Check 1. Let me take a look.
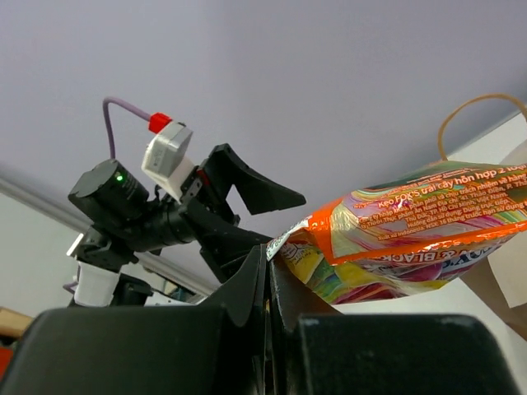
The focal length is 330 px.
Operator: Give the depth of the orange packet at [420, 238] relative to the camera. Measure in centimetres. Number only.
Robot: 10.5
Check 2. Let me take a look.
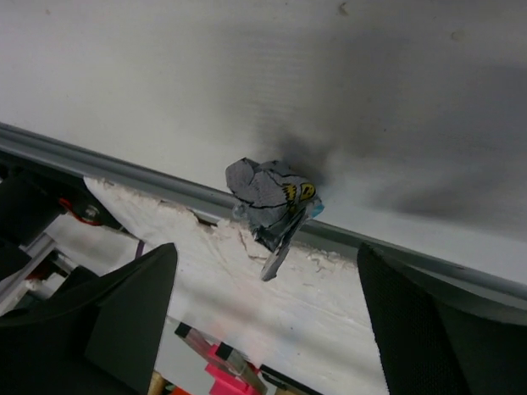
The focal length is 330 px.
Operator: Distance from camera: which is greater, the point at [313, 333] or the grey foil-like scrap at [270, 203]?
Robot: point at [313, 333]
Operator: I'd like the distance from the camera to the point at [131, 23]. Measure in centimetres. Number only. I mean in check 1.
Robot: 55.6
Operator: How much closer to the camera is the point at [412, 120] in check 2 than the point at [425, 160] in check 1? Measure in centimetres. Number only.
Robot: 66.1
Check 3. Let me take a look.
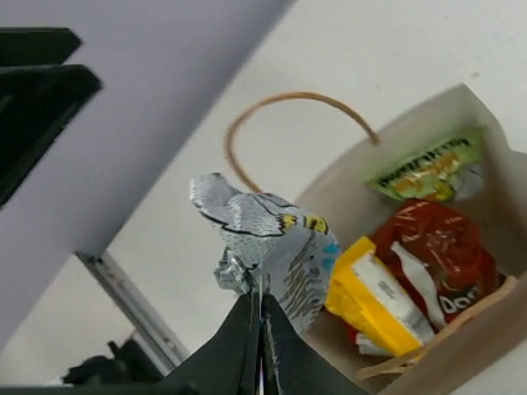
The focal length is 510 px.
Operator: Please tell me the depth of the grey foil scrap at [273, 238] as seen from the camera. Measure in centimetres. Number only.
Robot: 15.0
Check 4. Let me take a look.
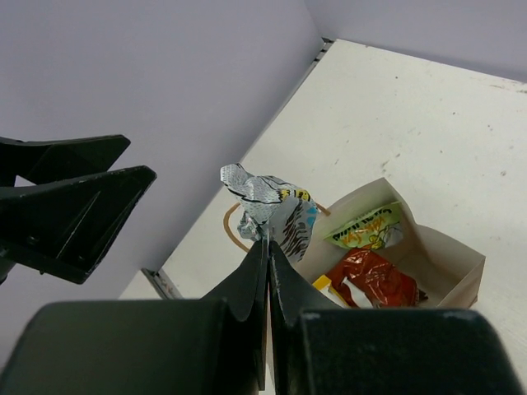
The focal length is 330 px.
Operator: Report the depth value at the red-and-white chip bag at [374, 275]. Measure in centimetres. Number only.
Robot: 32.9
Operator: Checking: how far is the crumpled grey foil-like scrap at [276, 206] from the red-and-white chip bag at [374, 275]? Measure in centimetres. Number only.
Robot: 21.9
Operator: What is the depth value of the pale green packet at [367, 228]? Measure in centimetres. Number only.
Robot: 35.0
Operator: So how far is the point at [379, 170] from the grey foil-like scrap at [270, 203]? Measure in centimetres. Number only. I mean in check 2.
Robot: 4.8
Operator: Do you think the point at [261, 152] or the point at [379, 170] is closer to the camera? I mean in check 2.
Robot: point at [379, 170]
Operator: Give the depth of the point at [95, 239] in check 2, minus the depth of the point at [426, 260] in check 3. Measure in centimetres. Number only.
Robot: 13.9
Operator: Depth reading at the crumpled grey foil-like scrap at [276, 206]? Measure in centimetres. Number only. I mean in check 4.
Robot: 15.1
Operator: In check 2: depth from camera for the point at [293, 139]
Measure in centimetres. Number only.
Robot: 14.8
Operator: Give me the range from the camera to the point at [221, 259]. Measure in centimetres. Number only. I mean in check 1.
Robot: 31.8
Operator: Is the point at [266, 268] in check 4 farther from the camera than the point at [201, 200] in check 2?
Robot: no
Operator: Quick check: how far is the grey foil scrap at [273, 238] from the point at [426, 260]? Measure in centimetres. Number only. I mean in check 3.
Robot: 23.9
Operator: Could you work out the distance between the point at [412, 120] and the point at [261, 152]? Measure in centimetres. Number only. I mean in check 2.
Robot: 7.3
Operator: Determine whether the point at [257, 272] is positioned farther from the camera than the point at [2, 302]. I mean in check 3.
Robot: no
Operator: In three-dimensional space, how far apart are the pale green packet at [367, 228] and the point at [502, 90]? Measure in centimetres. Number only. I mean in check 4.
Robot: 41.6
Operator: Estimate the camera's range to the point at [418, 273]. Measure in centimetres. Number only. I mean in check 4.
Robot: 48.0
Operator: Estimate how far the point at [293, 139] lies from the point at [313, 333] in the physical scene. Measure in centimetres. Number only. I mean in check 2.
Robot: 26.6
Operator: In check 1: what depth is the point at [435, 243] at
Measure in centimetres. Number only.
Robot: 10.5
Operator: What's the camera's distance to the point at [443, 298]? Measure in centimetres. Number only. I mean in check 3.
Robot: 36.0
